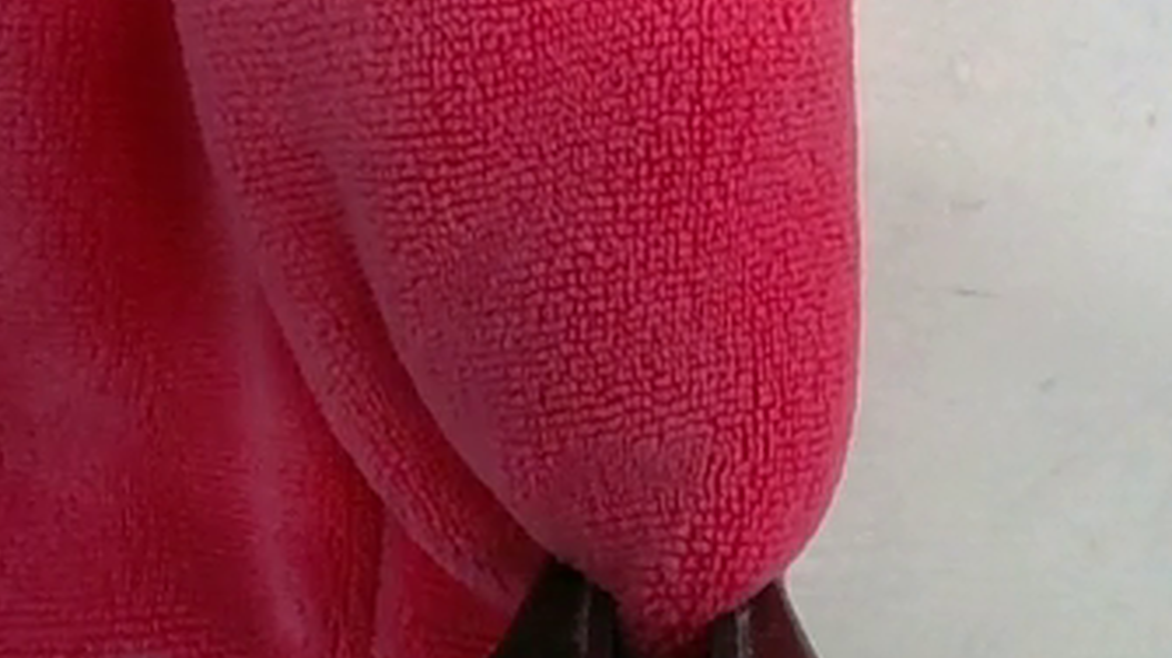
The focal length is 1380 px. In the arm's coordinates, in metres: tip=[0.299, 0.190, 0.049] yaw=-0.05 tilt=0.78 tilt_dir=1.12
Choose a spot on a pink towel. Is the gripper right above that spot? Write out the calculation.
Pink towel: pixel (197, 47)
Going straight down, the gripper lands at: (562, 502)
Error right in the image ≈ -0.045 m
Error up in the image ≈ 0.056 m
Image right, in the arm's axes = (cos(yaw), sin(yaw)) = (cos(-0.05), sin(-0.05)) = (0.999, -0.050)
Image up, in the arm's axes = (-sin(yaw), cos(yaw)) = (0.050, 0.999)
Move = error right × image right + error up × image up = -0.045 × (0.999, -0.050) + 0.056 × (0.050, 0.999) = (-0.042, 0.058) m
New position = tip + move = (0.299, 0.190) + (-0.042, 0.058) = (0.257, 0.248) m
Length of the move = √((-0.042)² + 0.058²) = 0.072 m
Lined up (within 0.02 m)? 0.072 ≥ 0.02, so no
